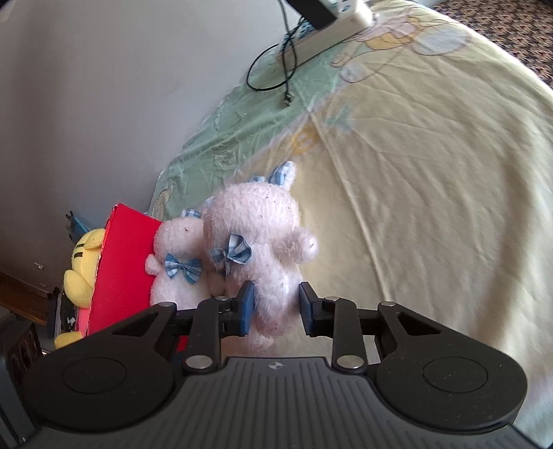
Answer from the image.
nearer the camera? the yellow plush at pixel (x=82, y=269) or the yellow bedsheet at pixel (x=431, y=172) Answer: yellow bedsheet
nearer the camera? the spot at (x=150, y=39) or the red box at pixel (x=124, y=262) Answer: red box at pixel (x=124, y=262)
nearer the camera? the white power strip at pixel (x=331, y=31) or the spot at (x=66, y=190) Answer: white power strip at pixel (x=331, y=31)
nearer the camera? the spot at (x=121, y=216) or the spot at (x=94, y=292) Answer: spot at (x=94, y=292)
nearer the camera? the spot at (x=189, y=63) or the spot at (x=182, y=276) Answer: spot at (x=182, y=276)
